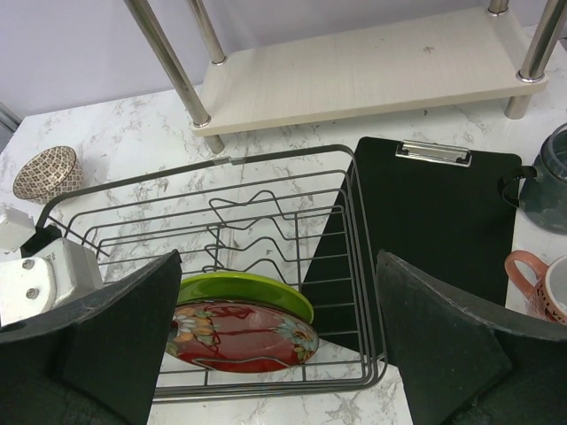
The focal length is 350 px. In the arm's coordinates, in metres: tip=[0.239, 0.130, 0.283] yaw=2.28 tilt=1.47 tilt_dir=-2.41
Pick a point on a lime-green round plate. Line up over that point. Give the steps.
Lime-green round plate: pixel (225, 285)
Spot straight below the gripper: (344, 372)
Gap right in the image ~ -0.080 m
Gap up in the image ~ 0.050 m
Image right, in the arm's axes = (cos(yaw), sin(yaw)) = (cos(2.28), sin(2.28)) = (-0.651, 0.759)
Image up, in the arm's axes = (-sin(yaw), cos(yaw)) = (-0.759, -0.651)
Move = gap right * image right + gap up * image up = -0.080 * (-0.651, 0.759) + 0.050 * (-0.759, -0.651) = (0.014, -0.093) m
Goal = tip + move = (0.239, 0.130) + (0.014, -0.093) = (0.253, 0.037) m
Distance to move = sqrt(0.014**2 + (-0.093)**2) = 0.094 m
Already lined up (within 0.02 m)? 0.094 >= 0.02, so no
